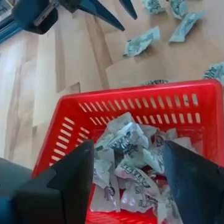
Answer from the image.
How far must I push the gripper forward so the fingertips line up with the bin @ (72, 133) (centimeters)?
9.9 cm in the pointing direction.

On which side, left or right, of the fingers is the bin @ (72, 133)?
Easy: left.

